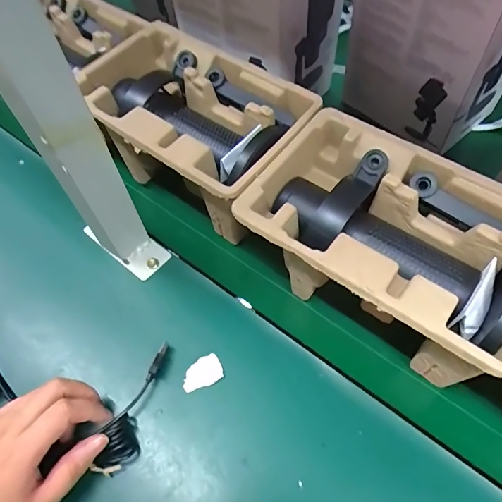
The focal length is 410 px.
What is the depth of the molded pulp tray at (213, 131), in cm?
42.9
